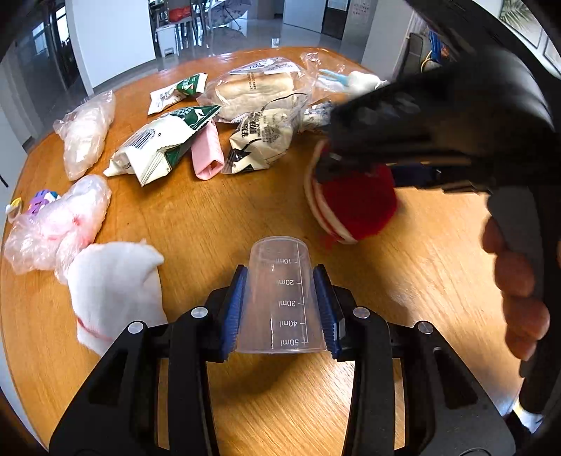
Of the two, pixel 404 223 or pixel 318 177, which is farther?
pixel 404 223

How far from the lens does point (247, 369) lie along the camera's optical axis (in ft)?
0.335

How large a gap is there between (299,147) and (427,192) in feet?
0.444

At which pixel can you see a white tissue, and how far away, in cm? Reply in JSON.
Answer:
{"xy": [112, 288], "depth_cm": 11.2}

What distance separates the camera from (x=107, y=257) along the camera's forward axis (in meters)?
0.121

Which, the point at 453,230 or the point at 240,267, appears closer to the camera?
the point at 240,267

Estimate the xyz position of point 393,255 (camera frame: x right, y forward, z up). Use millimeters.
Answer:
(82, 144, -23)

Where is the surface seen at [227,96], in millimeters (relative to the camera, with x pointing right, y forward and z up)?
(-49, 166, 115)

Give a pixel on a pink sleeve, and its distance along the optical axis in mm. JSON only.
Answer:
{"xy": [207, 154], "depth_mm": 156}

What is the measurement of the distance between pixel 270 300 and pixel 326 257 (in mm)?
59

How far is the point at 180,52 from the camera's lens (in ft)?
5.424

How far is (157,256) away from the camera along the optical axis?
4.98 inches

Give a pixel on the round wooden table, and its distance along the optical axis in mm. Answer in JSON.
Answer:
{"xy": [210, 218], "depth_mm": 146}

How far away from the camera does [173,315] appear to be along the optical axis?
0.113 meters

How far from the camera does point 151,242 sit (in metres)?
0.132

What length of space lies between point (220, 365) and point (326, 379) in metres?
0.062

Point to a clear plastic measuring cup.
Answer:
[277, 298]

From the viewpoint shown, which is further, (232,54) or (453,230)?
(232,54)

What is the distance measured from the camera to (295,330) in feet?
0.272

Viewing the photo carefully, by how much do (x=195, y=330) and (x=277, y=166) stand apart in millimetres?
144

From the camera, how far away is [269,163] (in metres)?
0.173
